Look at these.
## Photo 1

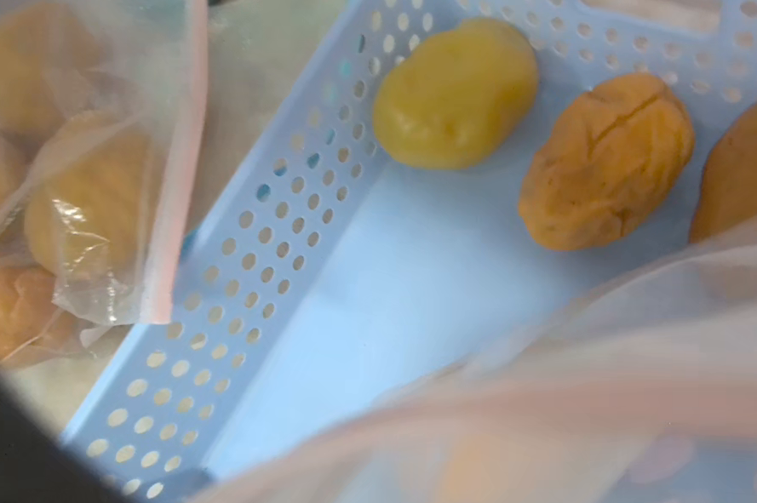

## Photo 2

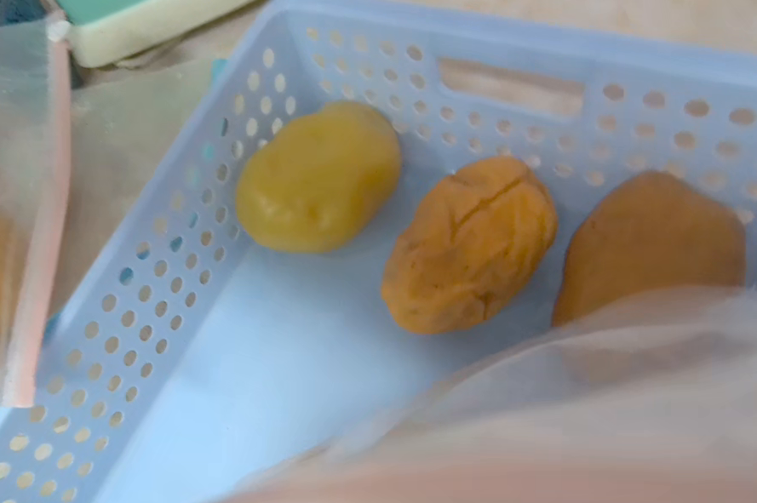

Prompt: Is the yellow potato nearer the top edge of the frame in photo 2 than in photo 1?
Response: no

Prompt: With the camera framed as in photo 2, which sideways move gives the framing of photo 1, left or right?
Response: left

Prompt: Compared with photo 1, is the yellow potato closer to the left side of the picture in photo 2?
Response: yes

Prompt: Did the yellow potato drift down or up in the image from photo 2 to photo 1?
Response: up

